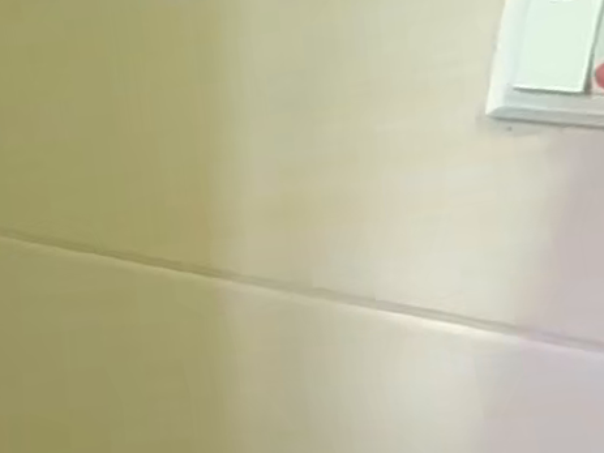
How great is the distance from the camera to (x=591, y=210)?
51.2cm

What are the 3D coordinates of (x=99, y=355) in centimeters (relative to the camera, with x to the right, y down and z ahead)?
(-21.9, 14.0, 75.9)

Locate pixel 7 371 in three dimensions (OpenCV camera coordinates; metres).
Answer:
(-0.295, 0.146, 0.687)

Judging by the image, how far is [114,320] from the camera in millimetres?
750

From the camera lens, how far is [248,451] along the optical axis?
25.94 inches

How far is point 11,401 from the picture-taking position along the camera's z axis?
0.698m

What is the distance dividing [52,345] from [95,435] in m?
0.127

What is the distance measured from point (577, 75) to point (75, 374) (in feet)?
1.815

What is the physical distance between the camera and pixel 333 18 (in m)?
0.486

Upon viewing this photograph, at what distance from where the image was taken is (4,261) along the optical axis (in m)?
0.644

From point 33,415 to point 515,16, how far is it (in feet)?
1.898

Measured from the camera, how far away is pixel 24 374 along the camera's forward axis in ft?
2.311

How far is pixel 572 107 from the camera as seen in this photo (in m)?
0.426

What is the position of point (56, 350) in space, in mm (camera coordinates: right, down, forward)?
(-255, 130, 723)

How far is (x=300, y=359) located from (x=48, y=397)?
0.293 metres

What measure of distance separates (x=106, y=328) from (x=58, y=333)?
2.14 inches

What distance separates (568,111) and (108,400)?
55.4 centimetres

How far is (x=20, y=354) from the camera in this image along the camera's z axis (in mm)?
694
